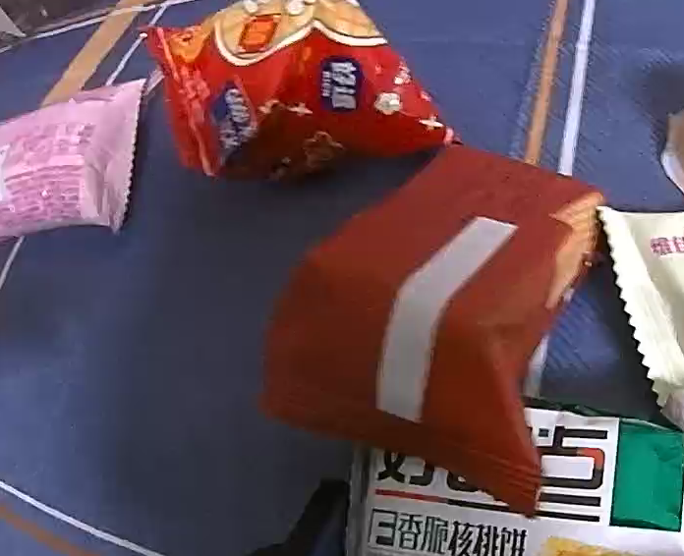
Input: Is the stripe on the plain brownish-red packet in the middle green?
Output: No, it's white or light grey.
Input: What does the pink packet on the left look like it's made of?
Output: It looks like thin, flexible plastic film with a crimped edge.
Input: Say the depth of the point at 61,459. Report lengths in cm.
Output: 16.2
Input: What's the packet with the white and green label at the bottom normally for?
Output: Holding biscuits or similar snacks.
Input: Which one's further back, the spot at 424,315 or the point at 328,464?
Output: point at 328,464
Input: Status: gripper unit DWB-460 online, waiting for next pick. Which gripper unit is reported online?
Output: DWB-460
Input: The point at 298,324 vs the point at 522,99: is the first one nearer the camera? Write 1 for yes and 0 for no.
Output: 1
